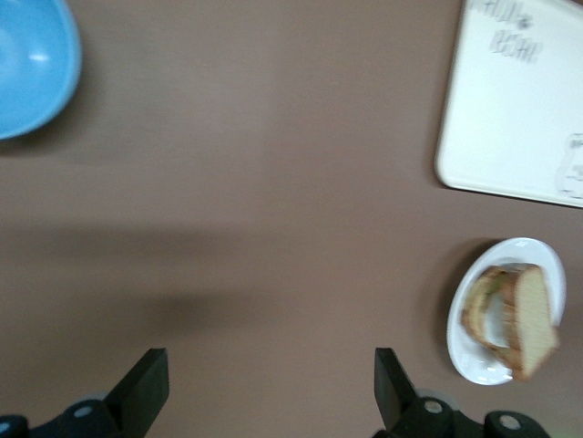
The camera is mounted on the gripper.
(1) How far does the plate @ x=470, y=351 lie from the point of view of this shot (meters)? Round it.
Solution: Close to 0.51 m.
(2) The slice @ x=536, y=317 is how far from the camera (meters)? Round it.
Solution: About 0.48 m from the camera.
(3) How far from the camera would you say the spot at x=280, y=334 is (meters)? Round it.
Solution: 0.41 m or so.
